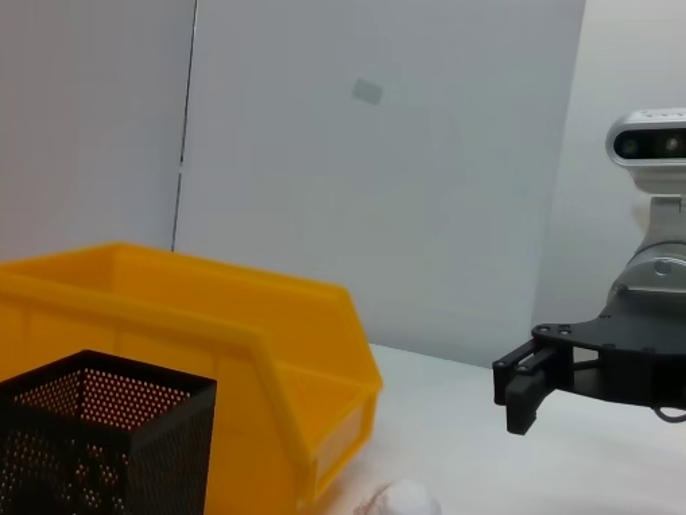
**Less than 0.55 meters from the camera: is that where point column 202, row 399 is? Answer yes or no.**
Yes

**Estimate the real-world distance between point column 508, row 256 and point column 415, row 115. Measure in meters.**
~0.179 meters

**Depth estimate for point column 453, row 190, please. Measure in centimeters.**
~87.2 centimeters

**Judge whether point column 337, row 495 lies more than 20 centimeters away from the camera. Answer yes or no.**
Yes

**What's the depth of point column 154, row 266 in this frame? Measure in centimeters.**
~59.4 centimeters

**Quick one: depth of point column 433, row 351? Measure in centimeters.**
~90.0 centimeters

